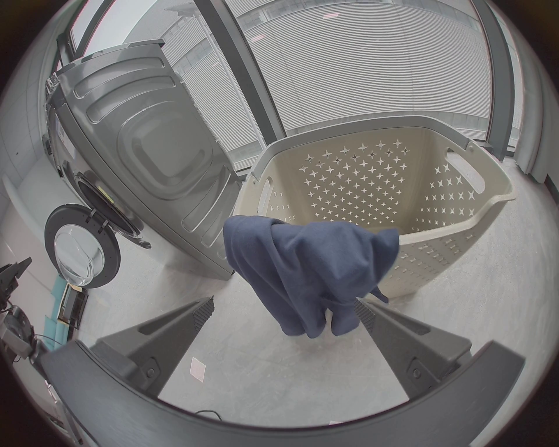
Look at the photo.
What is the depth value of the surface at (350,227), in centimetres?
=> 13.9 centimetres
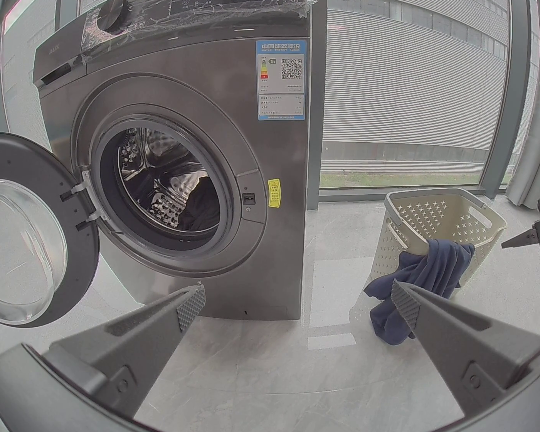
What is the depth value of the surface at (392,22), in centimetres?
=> 61.0 centimetres
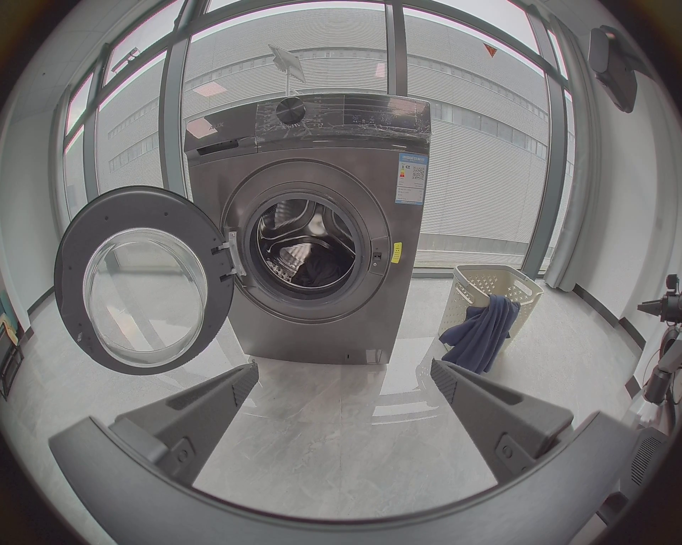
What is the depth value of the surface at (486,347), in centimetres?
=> 49.6 centimetres
